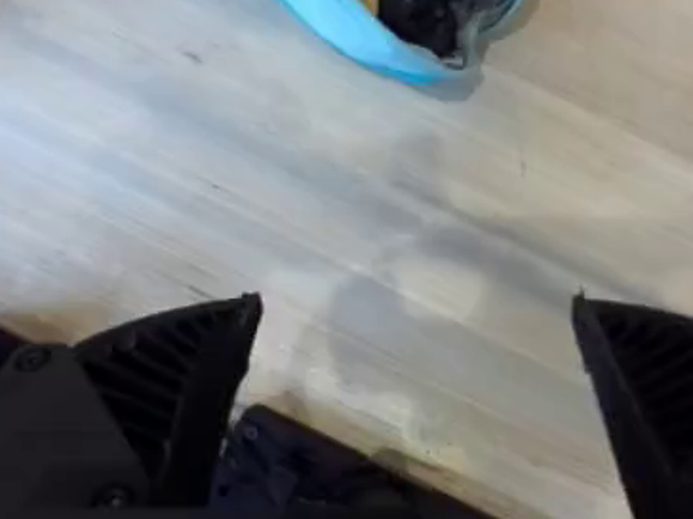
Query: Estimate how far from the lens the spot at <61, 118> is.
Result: 427 millimetres
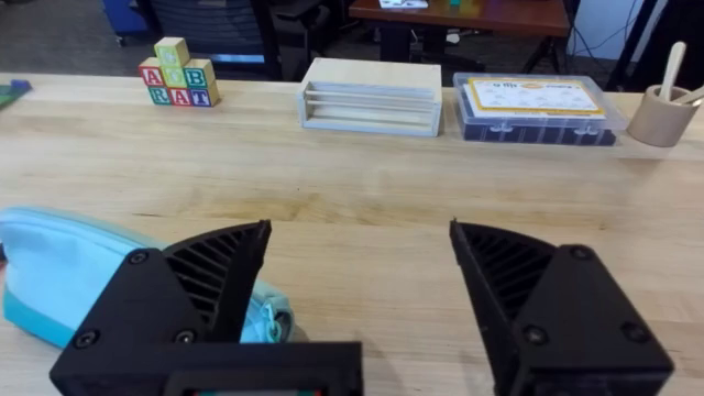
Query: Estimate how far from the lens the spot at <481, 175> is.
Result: 466 millimetres
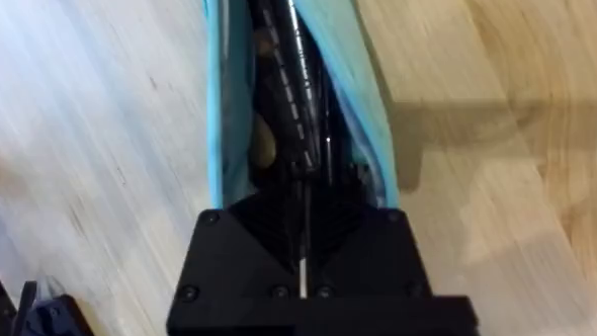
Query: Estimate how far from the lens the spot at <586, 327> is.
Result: 241 millimetres
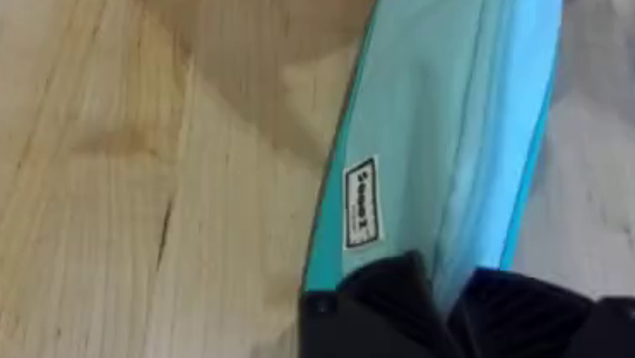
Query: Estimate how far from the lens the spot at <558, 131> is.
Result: 316 millimetres
